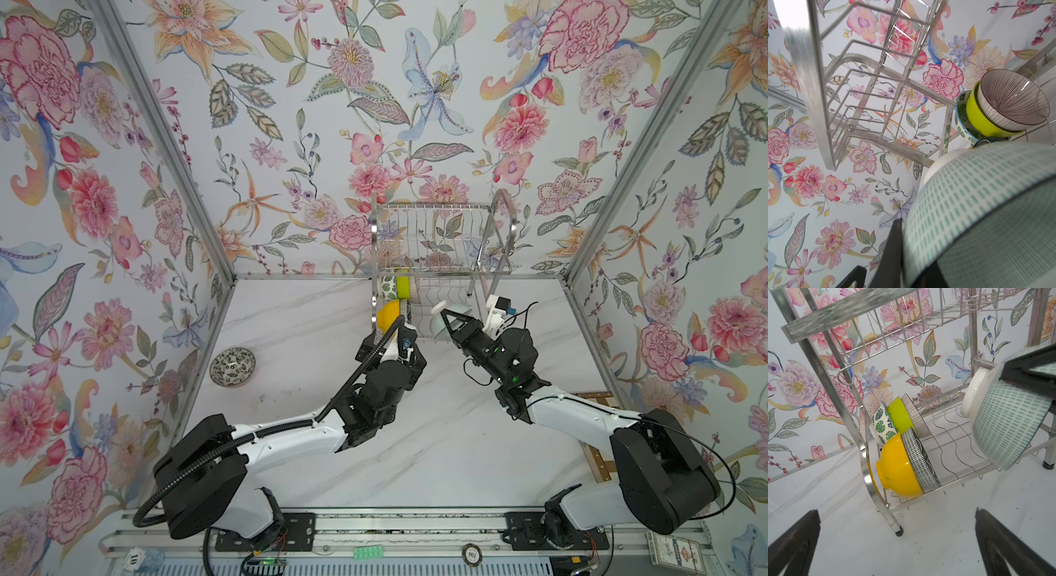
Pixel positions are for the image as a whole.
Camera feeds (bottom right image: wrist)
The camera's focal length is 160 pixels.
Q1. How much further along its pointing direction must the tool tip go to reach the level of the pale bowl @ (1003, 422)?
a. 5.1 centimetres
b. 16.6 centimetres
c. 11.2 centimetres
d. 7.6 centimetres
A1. a.

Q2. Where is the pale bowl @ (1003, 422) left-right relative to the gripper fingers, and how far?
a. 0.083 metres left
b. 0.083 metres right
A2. b.

